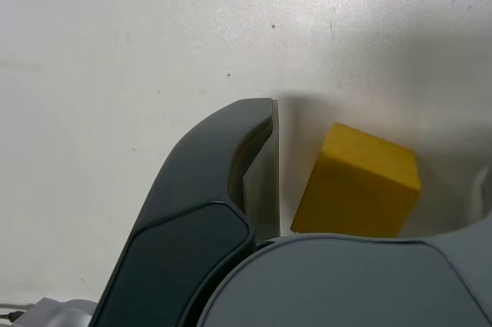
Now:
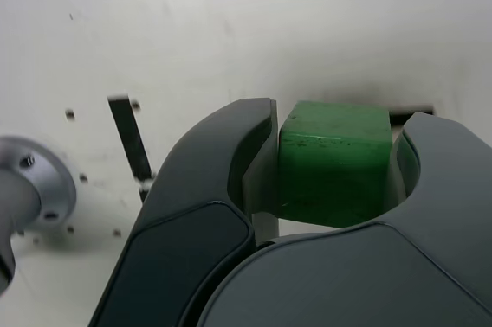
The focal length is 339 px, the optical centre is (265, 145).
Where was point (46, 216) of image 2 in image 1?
out of view
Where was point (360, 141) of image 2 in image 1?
moved
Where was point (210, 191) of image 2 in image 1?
on the gripper
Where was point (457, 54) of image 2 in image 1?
out of view
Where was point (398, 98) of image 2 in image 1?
out of view
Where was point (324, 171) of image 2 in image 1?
moved
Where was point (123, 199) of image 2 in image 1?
out of view
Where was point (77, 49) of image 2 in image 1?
hidden
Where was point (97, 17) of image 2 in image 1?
hidden
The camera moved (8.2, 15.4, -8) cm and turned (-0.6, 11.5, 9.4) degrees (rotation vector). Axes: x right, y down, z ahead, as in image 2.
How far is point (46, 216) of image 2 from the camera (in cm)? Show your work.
Match in image 1: out of view, so can't triangulate
Depth ≈ 33.9 cm
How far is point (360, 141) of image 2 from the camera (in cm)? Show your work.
Match in image 1: it moved, so can't triangulate
Depth ≈ 10.7 cm
